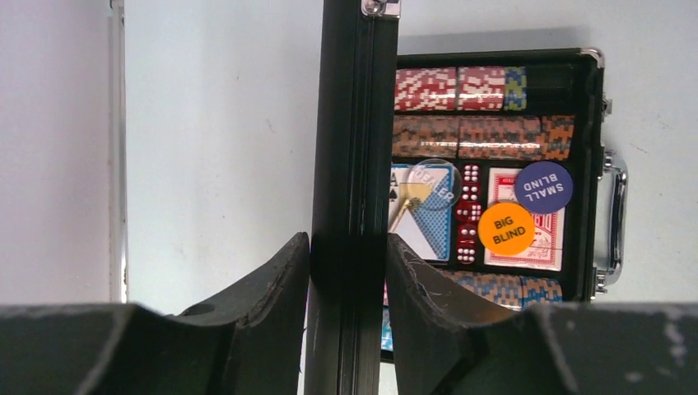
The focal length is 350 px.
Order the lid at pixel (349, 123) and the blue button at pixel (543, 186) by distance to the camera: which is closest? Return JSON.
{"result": "lid"}
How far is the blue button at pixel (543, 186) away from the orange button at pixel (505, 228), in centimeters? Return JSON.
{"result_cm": 4.9}
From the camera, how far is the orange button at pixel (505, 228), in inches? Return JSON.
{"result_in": 12.7}
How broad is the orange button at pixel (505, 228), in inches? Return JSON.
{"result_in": 1.9}
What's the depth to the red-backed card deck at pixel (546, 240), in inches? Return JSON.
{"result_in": 12.5}
